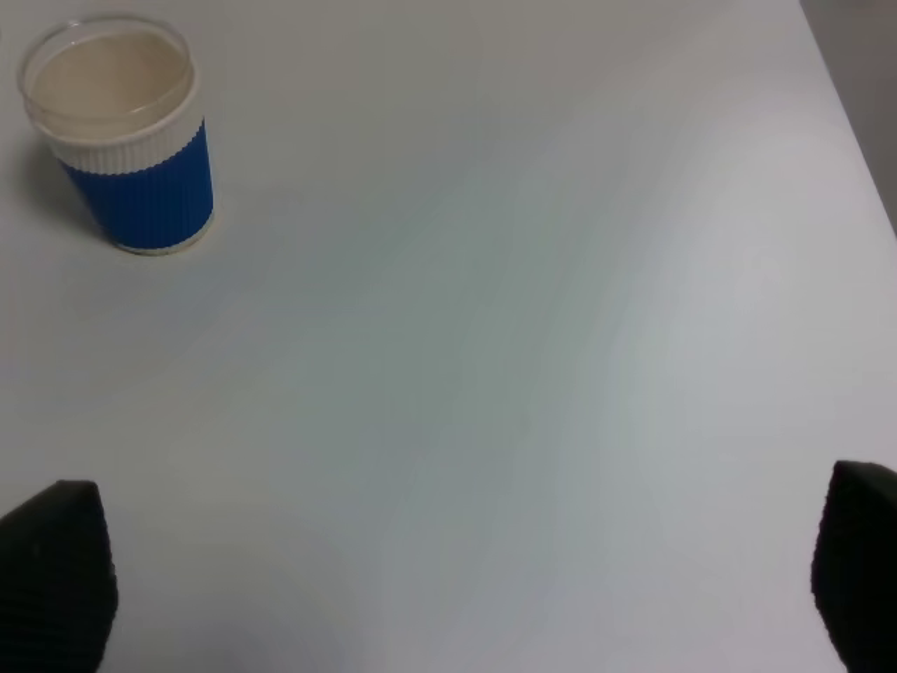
Euclidean distance to the ridged blue-banded cup from fingertips: 34.1 cm.
